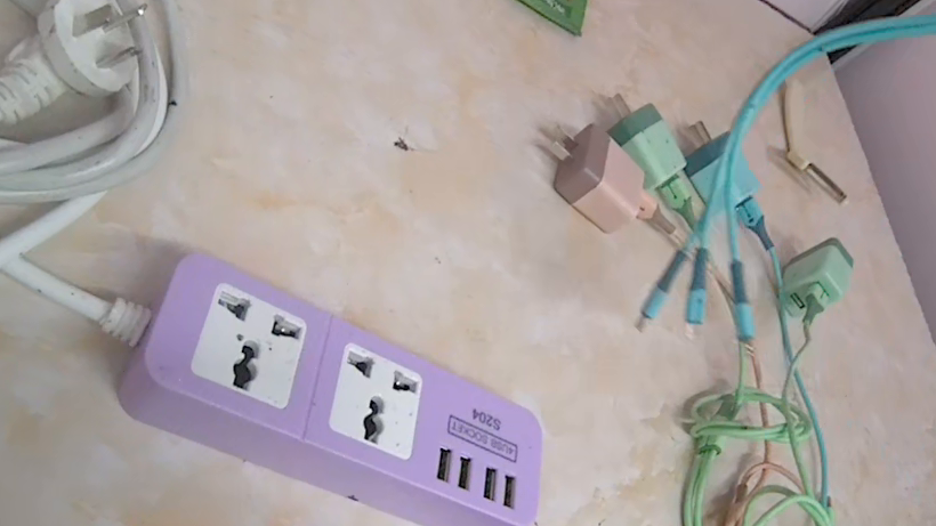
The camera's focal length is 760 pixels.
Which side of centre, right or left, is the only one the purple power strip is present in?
Left.
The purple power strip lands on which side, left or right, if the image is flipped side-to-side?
Right.
